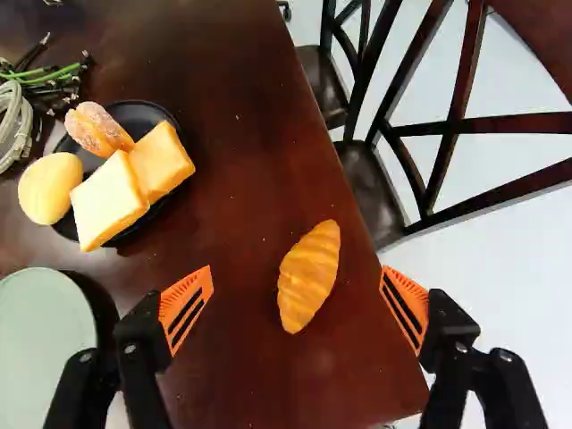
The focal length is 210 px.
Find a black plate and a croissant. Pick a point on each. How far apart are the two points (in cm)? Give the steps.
Black plate: pixel (144, 111), depth ≈ 36.3 cm
Croissant: pixel (310, 276), depth ≈ 23.9 cm
Gap in the image plane ≈ 38.1 cm
Depth gap = 36.3 − 23.9 = 12.4 cm
Straight-line distance = √(gap in the image plane² + depth gap²) = √(38.1² + 12.4²) = 40.1 cm
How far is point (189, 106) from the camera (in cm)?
37.0
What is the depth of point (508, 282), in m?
0.915
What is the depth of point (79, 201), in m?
0.305
